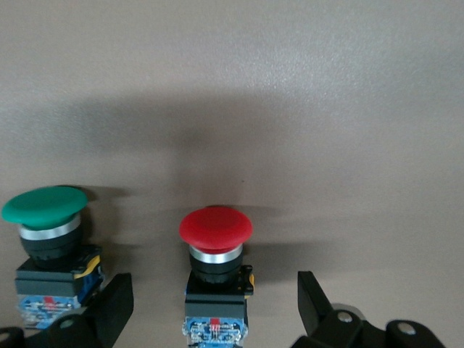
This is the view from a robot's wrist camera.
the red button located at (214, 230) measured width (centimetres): 3.9
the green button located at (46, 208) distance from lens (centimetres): 14.8
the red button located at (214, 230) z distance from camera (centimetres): 15.0
